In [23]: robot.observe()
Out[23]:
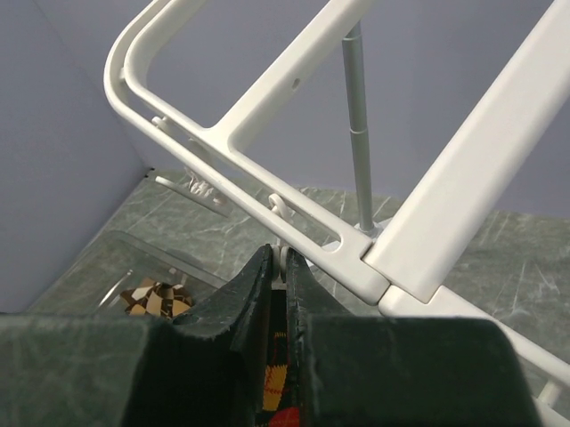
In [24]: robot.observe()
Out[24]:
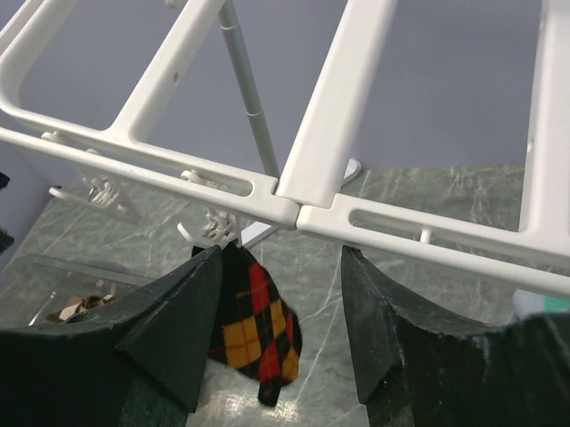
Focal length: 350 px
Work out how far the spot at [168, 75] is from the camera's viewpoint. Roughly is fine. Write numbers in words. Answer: Eighteen centimetres.
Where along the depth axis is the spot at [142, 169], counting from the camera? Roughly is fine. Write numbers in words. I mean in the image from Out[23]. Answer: Ninety-nine centimetres.
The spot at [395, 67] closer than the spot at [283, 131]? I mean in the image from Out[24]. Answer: Yes.
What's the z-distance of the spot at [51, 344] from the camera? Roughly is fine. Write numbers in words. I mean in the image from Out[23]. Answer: Three centimetres.
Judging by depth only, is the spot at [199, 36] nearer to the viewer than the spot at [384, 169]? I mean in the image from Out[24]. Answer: Yes.
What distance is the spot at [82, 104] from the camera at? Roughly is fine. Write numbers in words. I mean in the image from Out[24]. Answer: Seventy centimetres.
